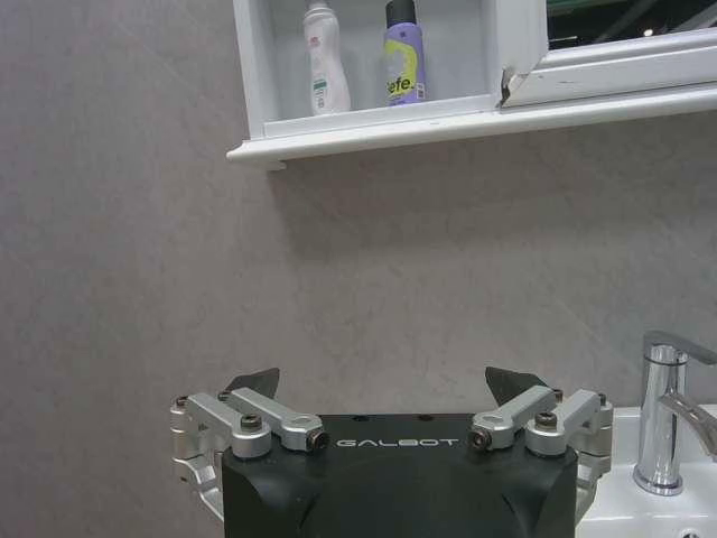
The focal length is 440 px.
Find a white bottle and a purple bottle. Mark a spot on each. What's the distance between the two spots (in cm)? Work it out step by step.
White bottle: pixel (322, 59), depth ≈ 49.9 cm
Purple bottle: pixel (401, 53), depth ≈ 48.9 cm
Offset in the image plane ≈ 9.0 cm
Depth offset = 49.9 − 48.9 = 1.0 cm
Straight-line distance = √(offset in the image plane² + depth offset²) = √(9.0² + 1.0²) = 9.1 cm
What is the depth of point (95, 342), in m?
0.674
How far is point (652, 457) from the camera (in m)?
0.519
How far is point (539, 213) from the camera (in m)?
0.567
